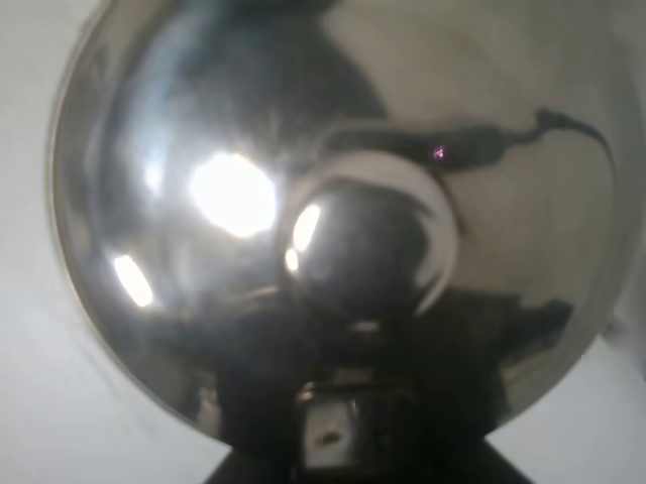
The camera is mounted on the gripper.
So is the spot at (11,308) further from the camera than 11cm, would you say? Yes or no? yes
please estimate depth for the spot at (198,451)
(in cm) I'd say 27.0cm.
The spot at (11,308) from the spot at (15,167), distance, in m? It comes to 0.060m.
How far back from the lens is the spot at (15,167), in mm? Somewhere near 257mm.
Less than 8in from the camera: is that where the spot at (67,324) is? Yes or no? no
